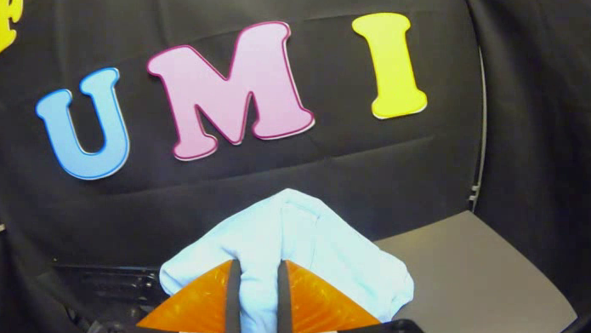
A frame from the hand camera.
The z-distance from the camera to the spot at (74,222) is 66.3 centimeters.
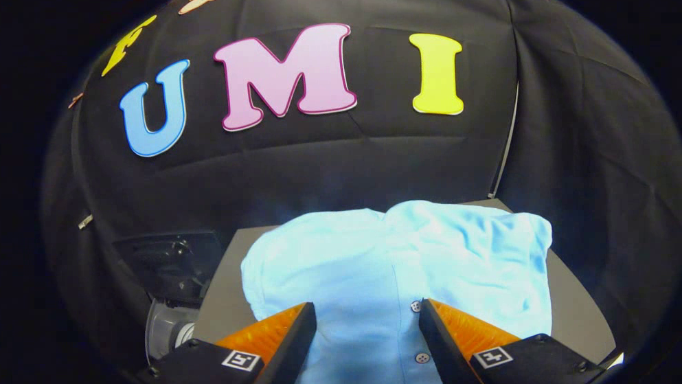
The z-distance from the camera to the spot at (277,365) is 6.4 centimeters.
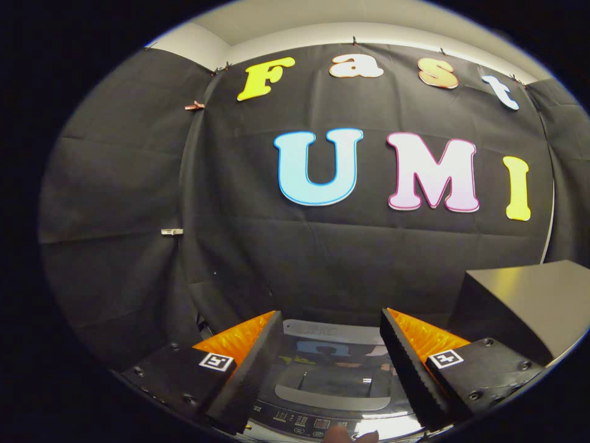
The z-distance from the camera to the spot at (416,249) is 58.0 centimeters.
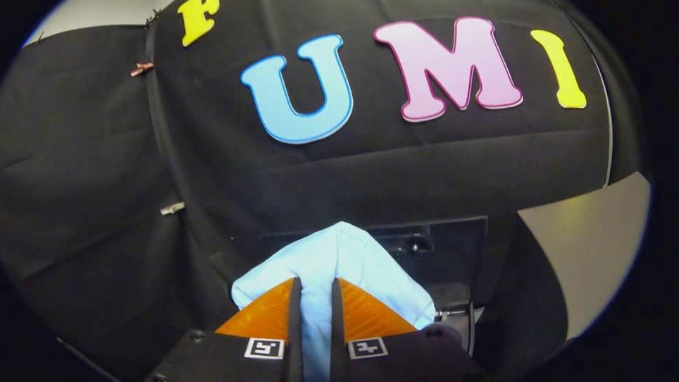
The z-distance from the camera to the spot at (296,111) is 59.1 centimeters.
